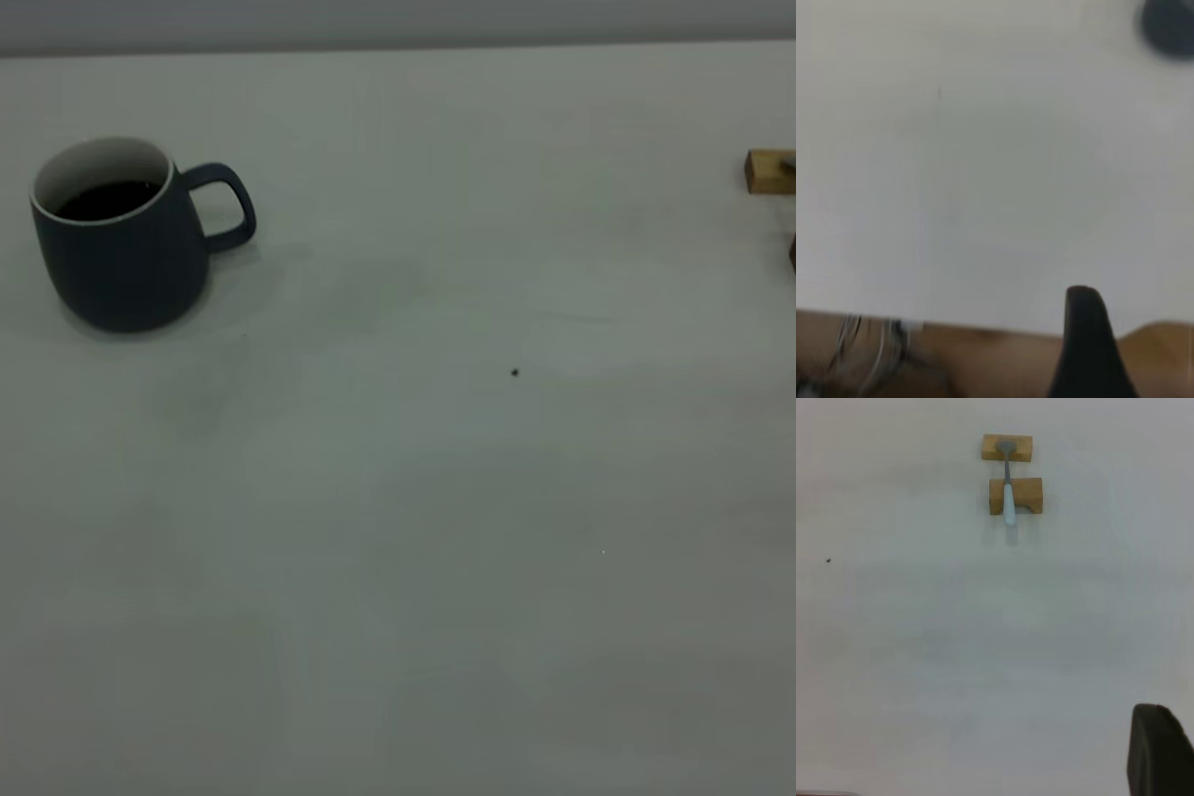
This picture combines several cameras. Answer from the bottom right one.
At what distance from the camera does the spoon at 1007,490 appear, in mm? Roughly is fine.
It's roughly 576 millimetres from the lens.

What's the range from the camera to the spot at 1172,491, in mm? Roughly is fine.
Estimated at 619 millimetres.

How far into the scene is the spot at 1141,541, counting from the camera, in mm? Roughly is fine.
It's roughly 585 millimetres from the lens.

Please compute the straight-line distance between the spot at 913,568 and the spoon at 1007,490. (in mm) Roughly is fine.
Estimated: 139 millimetres.

